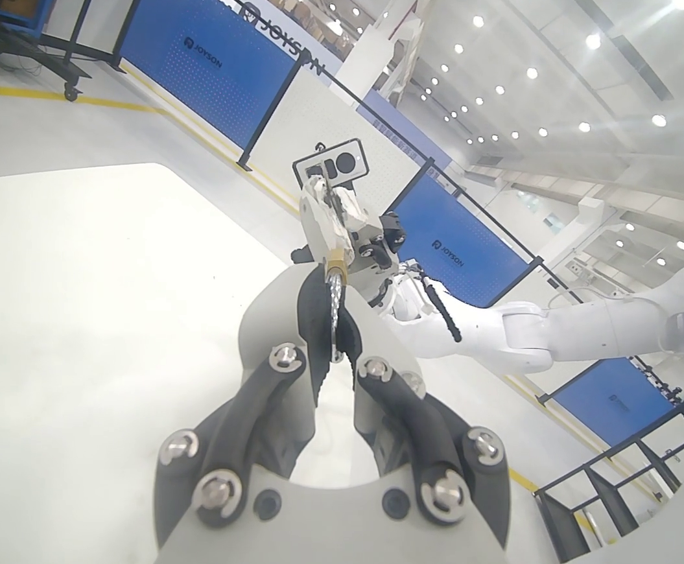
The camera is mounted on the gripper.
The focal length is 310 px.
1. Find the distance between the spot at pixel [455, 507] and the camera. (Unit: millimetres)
57 millimetres
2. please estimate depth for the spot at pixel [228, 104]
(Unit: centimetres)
289.2 centimetres
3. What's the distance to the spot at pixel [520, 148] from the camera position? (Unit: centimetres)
631.6 centimetres
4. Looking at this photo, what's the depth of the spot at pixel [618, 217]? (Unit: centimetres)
491.4 centimetres
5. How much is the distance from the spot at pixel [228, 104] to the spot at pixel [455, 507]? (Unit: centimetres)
348.0 centimetres
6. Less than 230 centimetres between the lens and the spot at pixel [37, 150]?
Yes
